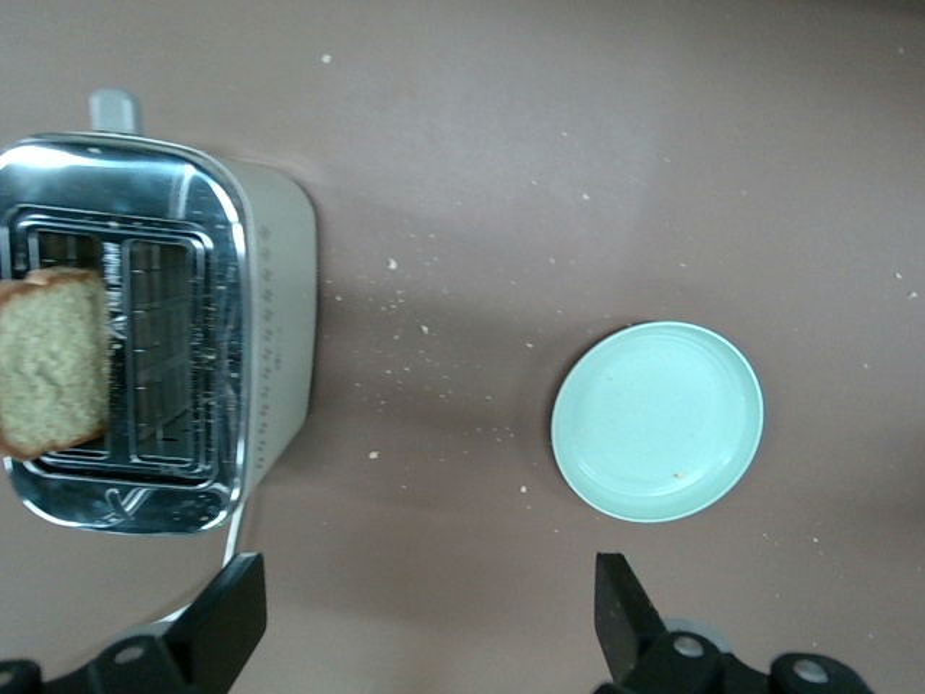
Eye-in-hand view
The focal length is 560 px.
### Splitting the image down the middle, would the right piece hold less or more of the toaster than the left piece?
less

### Which gripper side, left or right, should face away from the toaster for a sideways push, as the camera sees it?
right

